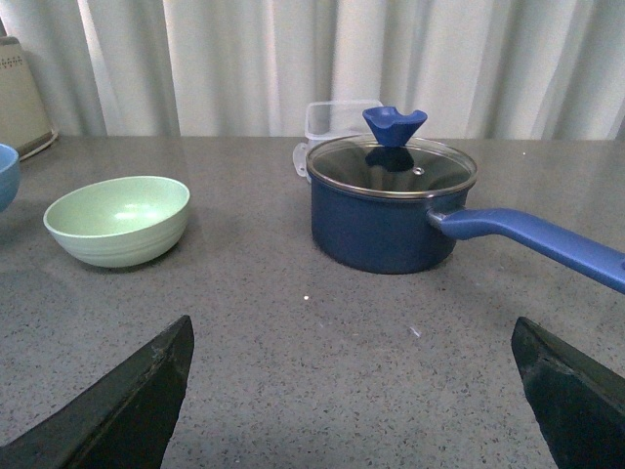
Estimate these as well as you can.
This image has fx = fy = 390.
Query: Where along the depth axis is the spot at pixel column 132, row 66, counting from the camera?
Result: 728 millimetres.
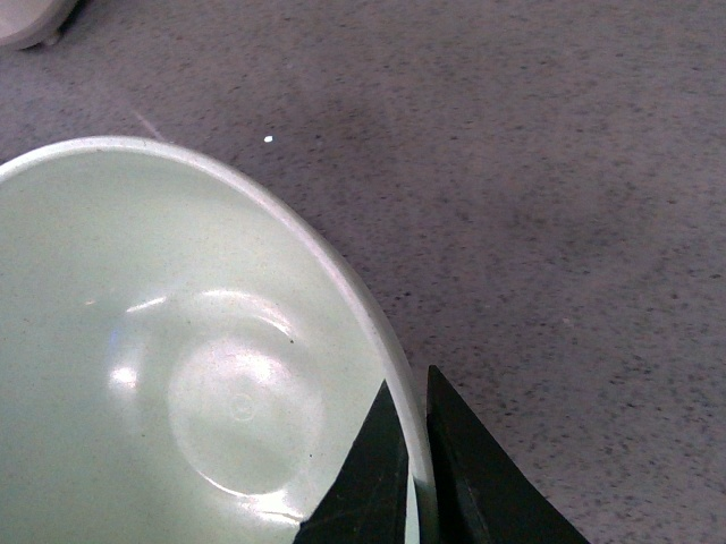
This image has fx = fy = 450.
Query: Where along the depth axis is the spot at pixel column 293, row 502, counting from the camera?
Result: 135 millimetres.
